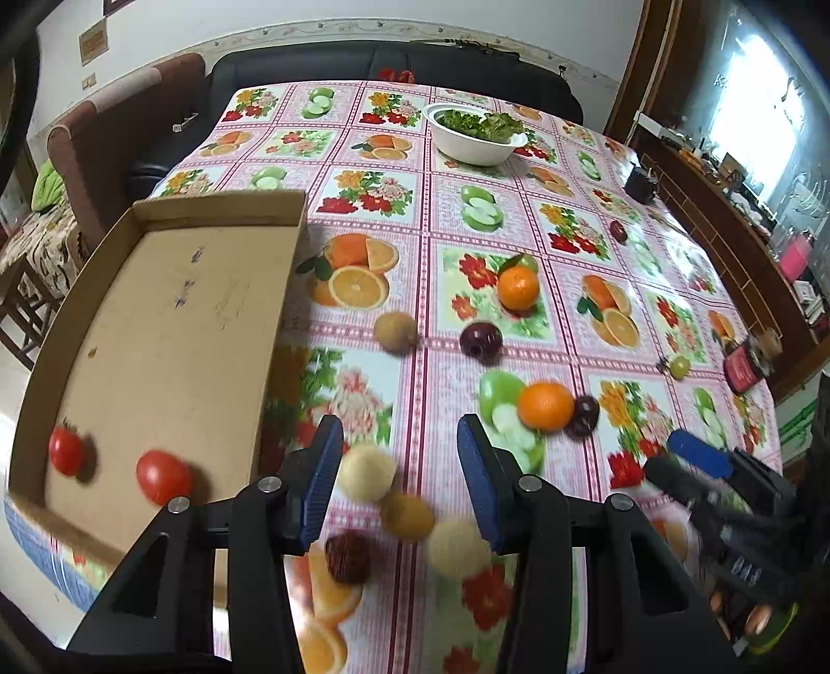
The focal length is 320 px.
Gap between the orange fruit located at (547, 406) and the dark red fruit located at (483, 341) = 1.2 in
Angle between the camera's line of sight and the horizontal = 56 deg
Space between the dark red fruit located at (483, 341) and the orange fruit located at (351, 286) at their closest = 2.5 in
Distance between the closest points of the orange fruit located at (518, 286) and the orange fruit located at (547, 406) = 2.8 in
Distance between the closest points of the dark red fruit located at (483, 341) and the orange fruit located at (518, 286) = 1.4 in
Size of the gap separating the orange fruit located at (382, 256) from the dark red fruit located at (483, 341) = 3.4 in
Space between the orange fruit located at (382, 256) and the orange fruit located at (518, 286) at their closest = 3.3 in
